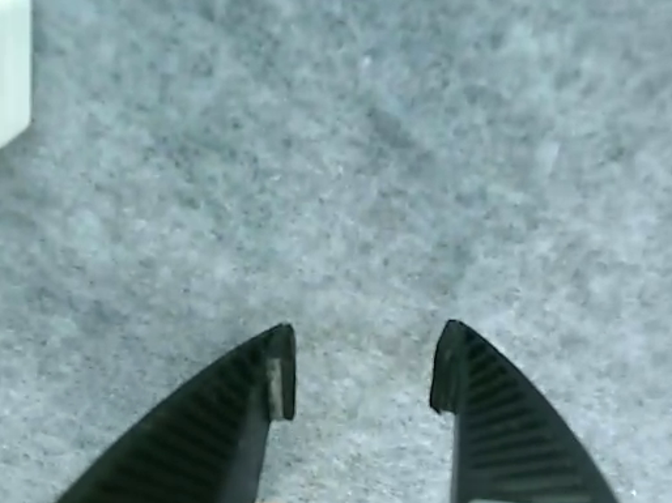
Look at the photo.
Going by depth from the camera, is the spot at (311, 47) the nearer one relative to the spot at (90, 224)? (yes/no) Yes
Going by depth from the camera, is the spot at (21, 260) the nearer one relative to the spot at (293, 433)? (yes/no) Yes
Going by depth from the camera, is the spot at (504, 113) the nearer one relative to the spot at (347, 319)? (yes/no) Yes
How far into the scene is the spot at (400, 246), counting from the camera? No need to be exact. Roughly 0.13 m
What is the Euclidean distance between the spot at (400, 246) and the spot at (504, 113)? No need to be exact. Roughly 0.03 m
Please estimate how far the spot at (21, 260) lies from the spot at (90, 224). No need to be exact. Roughly 0.02 m
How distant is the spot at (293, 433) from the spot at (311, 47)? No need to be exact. Roughly 0.10 m
